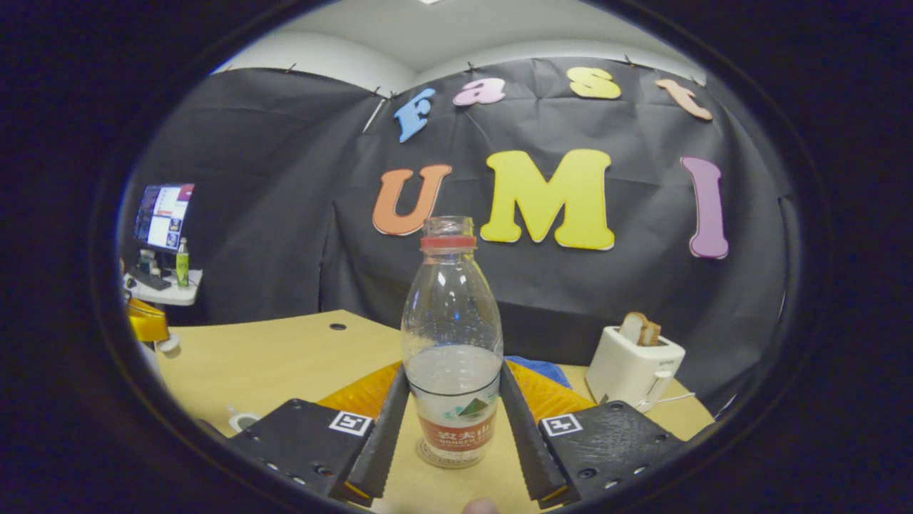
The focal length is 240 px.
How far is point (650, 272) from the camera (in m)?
0.427
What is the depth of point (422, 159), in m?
0.735
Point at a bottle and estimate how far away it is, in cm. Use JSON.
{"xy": [451, 318], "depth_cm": 11.3}
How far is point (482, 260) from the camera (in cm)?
64.4
